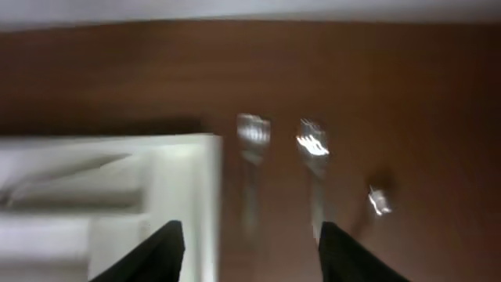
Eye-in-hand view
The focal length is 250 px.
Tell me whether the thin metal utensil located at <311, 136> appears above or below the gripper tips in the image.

The thin metal utensil located at <311, 136> appears above the gripper tips in the image.

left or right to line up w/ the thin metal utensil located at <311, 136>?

Right, I think.

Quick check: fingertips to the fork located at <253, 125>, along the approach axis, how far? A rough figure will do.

31 cm or so.

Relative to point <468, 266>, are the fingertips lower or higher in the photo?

In the photo, the fingertips appear higher than point <468, 266>.

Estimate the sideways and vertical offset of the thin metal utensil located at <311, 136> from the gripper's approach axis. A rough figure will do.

The gripper should go 10 cm right and 9 cm down.

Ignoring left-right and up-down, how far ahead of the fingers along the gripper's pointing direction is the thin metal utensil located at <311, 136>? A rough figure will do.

Roughly 30 cm.

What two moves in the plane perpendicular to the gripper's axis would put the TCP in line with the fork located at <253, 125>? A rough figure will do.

To center the fork located at <253, 125> on the tool axis, the gripper moves 1 cm right and 8 cm down.

